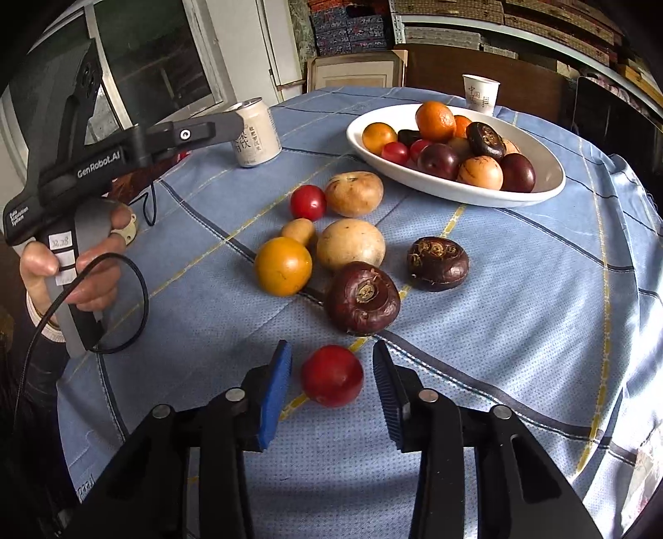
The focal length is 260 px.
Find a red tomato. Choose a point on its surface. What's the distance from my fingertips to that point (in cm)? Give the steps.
Where the fingertips would meet: at (335, 353), depth ≈ 12.9 cm
Red tomato: at (332, 375), depth ≈ 10.8 cm
Ahead = object depth - fingertip depth = 10.8 - 12.9 = -2.1 cm
Right of the fingertips ≈ -0.2 cm
Down from the fingertips ≈ 0.5 cm
Total distance = √(ahead² + right² + down²) = √((-2.1)² + (-0.2)² + 0.5²) = 2.2 cm
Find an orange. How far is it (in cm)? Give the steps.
Location: (284, 264)
Edge pixels: (266, 292), (298, 242)
Apparent size = √((298 - 266)² + (292 - 242)²) = 59 px
Physical size ≈ 3.7 cm
Depth = focal length · physical size / apparent size = 260 · 3.7 / 59 = 16.3 cm
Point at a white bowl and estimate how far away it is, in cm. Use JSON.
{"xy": [392, 117], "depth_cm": 29.7}
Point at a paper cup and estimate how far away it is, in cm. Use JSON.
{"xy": [480, 88], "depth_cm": 29.8}
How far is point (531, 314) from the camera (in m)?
0.131
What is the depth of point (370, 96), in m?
0.482
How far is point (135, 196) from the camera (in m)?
0.562
